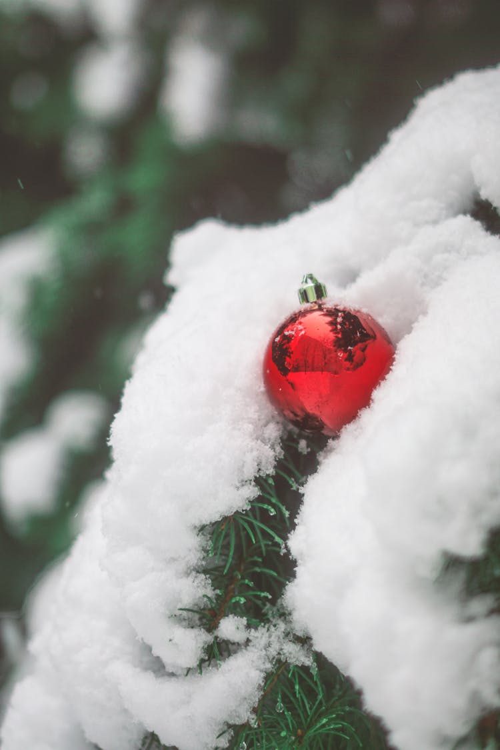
The true width of the red christmas ornament is 6.5 cm.
